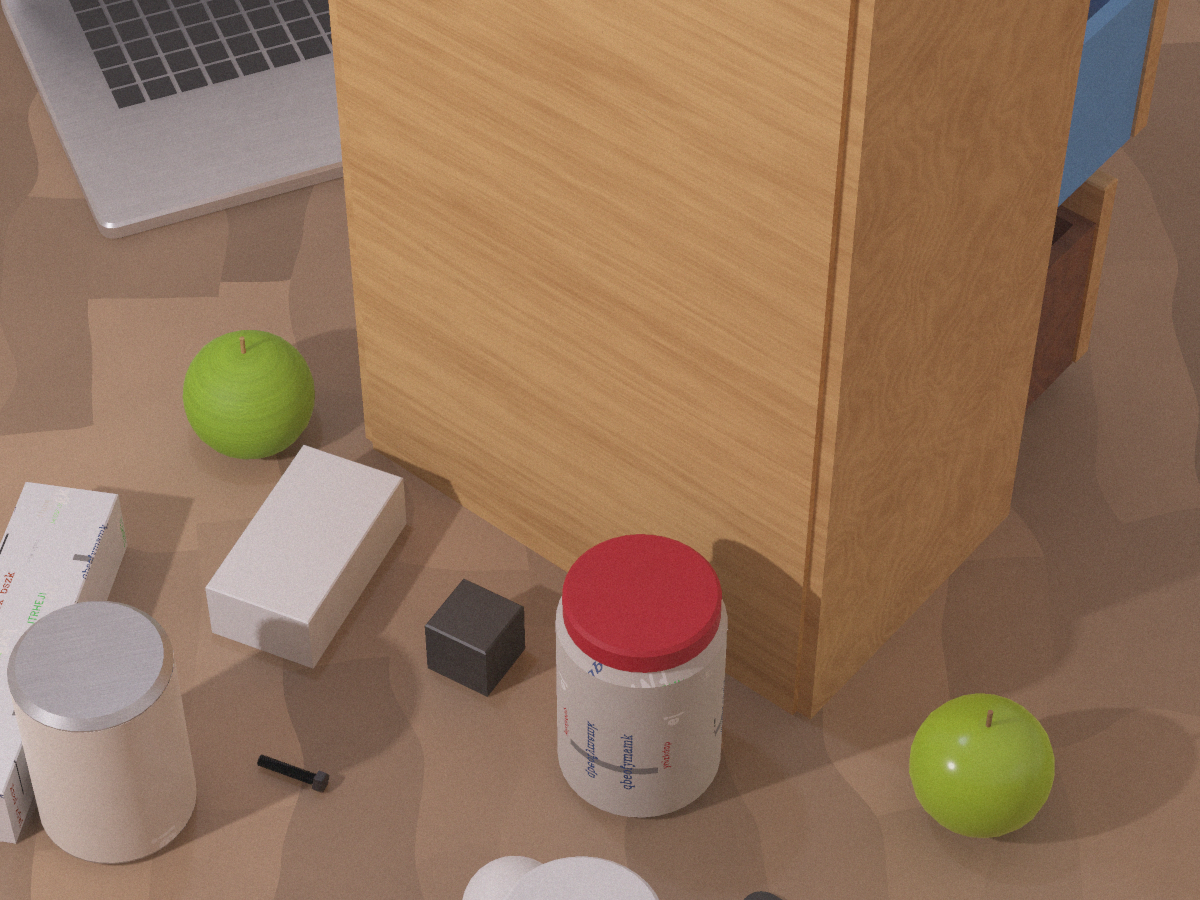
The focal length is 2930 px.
The camera is separated from the can at (103, 731) by 129 cm.
The camera is separated from the cube at (475, 637) by 141 cm.
The depth of the box at (307, 556) is 144 cm.
Subtracting the depth of pixel (521, 65) from that of pixel (310, 388) gives 26 cm.
Of pixel (329, 827) and pixel (315, 6), the one farther from the camera is pixel (315, 6).
The real-world distance between the box at (307, 556) and the cube at (475, 637) is approximately 10 cm.
